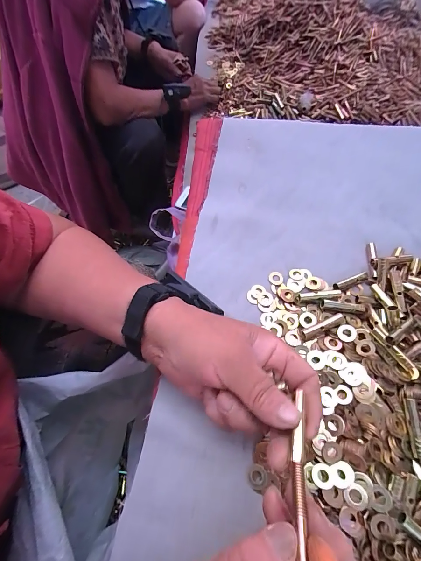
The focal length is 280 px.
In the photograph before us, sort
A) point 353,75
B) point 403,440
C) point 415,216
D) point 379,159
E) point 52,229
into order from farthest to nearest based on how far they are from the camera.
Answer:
point 353,75, point 379,159, point 415,216, point 52,229, point 403,440

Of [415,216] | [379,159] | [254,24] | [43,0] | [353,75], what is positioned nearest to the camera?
[415,216]

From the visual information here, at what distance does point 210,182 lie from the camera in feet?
1.25

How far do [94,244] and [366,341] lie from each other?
293mm

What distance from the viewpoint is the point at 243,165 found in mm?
385

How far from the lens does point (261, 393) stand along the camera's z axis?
0.18 metres

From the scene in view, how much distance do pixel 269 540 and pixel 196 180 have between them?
14.34 inches

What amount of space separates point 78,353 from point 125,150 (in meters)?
0.53

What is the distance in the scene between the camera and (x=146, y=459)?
0.793 ft

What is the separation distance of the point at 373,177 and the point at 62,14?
62.7 cm

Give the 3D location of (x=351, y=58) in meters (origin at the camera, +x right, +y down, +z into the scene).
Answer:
(0.377, -0.595, 0.753)

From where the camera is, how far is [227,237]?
1.097 ft

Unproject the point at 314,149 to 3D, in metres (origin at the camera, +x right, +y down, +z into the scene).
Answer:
(0.148, -0.186, 0.398)

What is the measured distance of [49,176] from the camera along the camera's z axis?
794 mm

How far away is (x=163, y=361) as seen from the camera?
21.7 cm

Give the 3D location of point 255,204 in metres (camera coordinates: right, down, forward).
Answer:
(0.056, -0.095, 0.351)

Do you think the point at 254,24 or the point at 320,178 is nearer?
the point at 320,178

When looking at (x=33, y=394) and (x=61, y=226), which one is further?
(x=33, y=394)

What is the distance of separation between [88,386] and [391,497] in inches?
12.33

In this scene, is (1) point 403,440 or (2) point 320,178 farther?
(2) point 320,178

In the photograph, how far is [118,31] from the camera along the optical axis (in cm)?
69.7

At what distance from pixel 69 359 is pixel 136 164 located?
1.769ft

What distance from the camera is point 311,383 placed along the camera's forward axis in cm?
19.9
